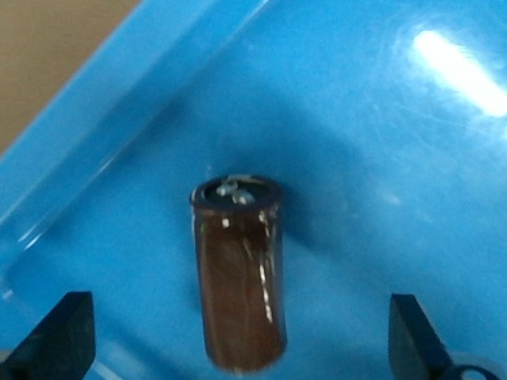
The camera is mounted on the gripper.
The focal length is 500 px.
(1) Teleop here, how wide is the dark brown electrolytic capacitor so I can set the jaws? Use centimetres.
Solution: ~2.4 centimetres
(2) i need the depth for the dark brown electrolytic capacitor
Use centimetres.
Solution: ~14.0 centimetres
